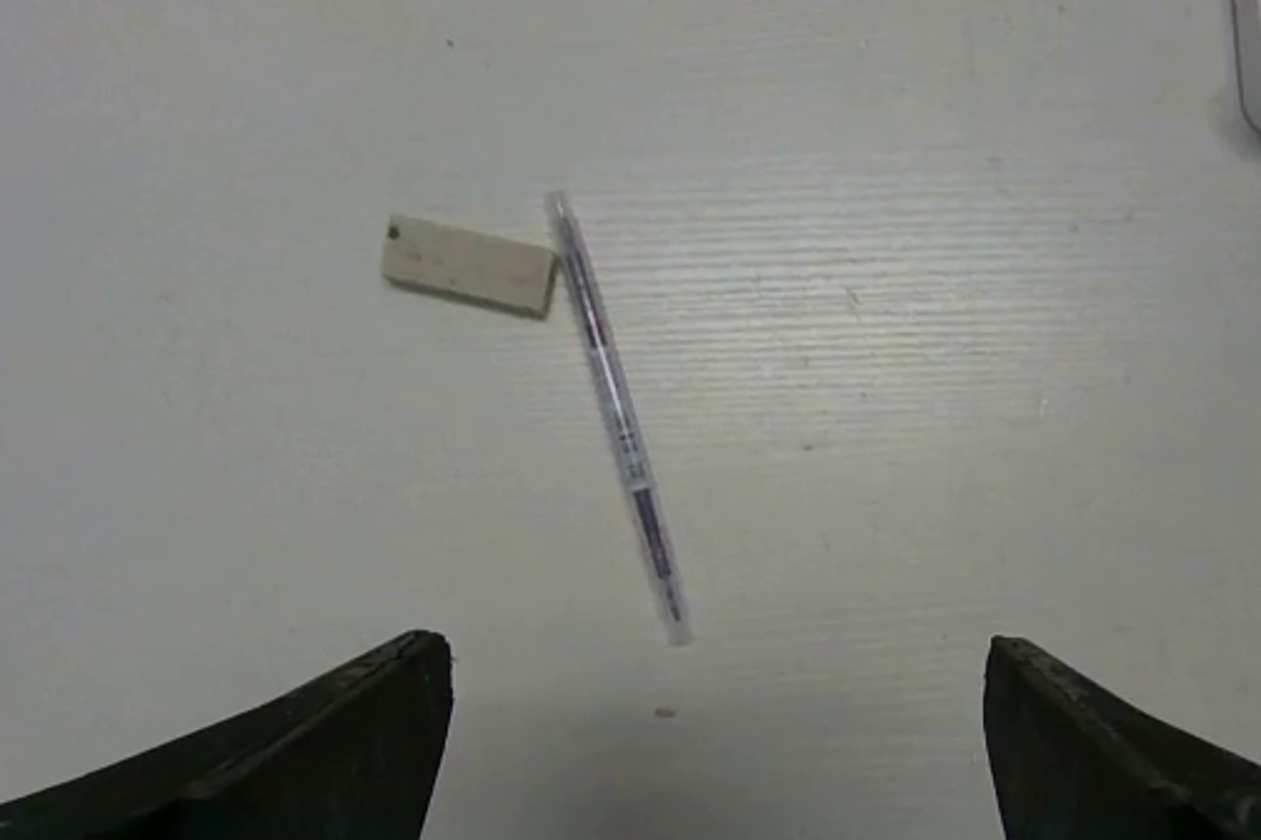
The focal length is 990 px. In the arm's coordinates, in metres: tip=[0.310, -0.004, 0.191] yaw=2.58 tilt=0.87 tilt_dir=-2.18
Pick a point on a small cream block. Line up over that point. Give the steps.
Small cream block: at (501, 273)
Where the gripper would land: (704, 589)
Gap right in the picture ≈ -0.066 m
Gap up in the picture ≈ 0.103 m
Picture right, in the arm's axes = (cos(yaw), sin(yaw)) = (cos(2.58), sin(2.58)) = (-0.846, 0.533)
Picture up, in the arm's axes = (-sin(yaw), cos(yaw)) = (-0.533, -0.846)
Move = gap right * picture right + gap up * picture up = -0.066 * (-0.846, 0.533) + 0.103 * (-0.533, -0.846) = (0.001, -0.122) m
Goal = tip + move = (0.310, -0.004) + (0.001, -0.122) = (0.311, -0.126) m
Length of the move = sqrt(0.001^2 + (-0.122)^2) = 0.122 m
Lined up to begin with (within 0.02 m)? 0.122 >= 0.02, so no
